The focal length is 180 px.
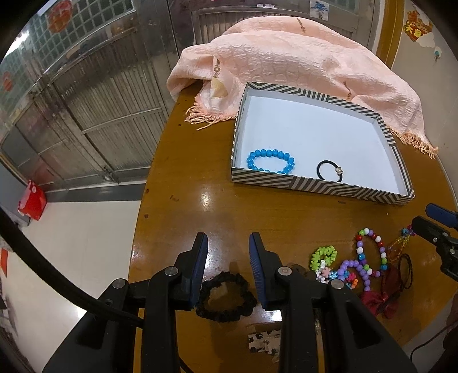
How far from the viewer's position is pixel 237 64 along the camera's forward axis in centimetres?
31.3

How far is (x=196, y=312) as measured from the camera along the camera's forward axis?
158 mm

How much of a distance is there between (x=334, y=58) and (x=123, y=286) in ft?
1.837

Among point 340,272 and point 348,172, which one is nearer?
point 340,272

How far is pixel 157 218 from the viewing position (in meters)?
0.228

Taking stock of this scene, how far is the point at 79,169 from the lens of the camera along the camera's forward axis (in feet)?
3.517

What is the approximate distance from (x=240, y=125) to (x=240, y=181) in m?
0.104

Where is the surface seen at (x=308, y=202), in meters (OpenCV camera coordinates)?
(0.110, 0.014, 0.226)

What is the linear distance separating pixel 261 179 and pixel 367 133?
0.961 feet

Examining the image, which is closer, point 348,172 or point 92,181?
point 348,172

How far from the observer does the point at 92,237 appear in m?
1.051

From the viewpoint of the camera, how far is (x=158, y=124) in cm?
82.2

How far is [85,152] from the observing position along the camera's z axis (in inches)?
36.35

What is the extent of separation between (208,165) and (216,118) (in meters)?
0.113

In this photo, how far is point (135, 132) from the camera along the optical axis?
85.2 cm

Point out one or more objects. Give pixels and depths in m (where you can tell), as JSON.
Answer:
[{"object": "round wooden table", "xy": [178, 201], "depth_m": 0.239}, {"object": "black hair tie", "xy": [329, 171]}, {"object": "red box", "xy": [32, 201]}, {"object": "blue bead bracelet", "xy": [271, 162]}, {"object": "multicoloured bead bracelet", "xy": [369, 252]}, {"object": "peach fringed scarf", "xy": [286, 57], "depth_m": 0.274}]

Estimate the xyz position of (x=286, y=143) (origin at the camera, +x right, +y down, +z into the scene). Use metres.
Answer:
(0.094, -0.082, 0.272)

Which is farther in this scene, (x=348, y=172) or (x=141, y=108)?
(x=141, y=108)
